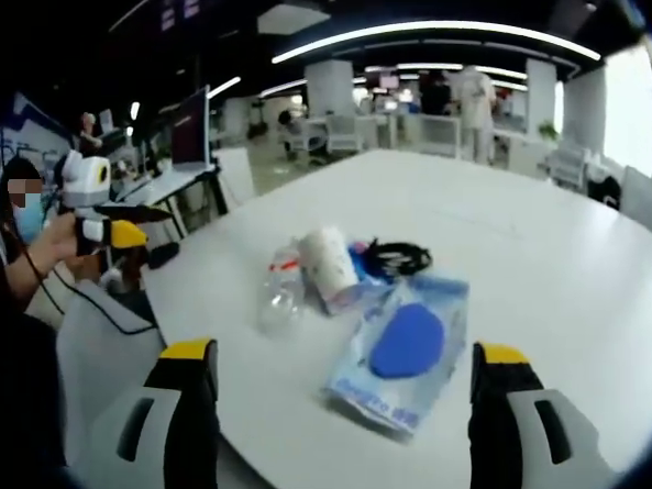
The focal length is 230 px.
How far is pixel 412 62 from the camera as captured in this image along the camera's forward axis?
12.535ft

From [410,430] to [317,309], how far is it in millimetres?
204

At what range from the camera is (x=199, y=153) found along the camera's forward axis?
57.0 cm

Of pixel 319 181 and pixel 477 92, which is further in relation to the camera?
pixel 477 92

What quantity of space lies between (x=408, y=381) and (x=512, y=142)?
3087 mm

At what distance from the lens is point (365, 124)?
3.02m

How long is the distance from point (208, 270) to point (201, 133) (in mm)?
396

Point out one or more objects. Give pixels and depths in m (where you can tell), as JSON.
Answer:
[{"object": "black cable", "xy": [399, 258]}, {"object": "blue packet", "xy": [407, 347], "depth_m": 0.231}, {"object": "clear plastic bottle", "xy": [277, 292]}, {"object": "white roll", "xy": [327, 267], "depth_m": 0.292}]

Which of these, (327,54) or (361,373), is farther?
(327,54)

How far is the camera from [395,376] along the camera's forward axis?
0.687 ft

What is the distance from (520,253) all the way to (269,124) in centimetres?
576.0

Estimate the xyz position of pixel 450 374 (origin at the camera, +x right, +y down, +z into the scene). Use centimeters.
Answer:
(12.5, 13.5, 18.8)

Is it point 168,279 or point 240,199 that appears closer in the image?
point 168,279

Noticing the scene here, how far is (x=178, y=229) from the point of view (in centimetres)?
147.7

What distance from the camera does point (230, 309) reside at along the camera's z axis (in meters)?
0.34

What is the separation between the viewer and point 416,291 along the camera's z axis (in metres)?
0.31

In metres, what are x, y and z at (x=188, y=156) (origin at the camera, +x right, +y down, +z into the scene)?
(-0.449, -0.280, 0.622)

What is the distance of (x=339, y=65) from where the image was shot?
13.847ft
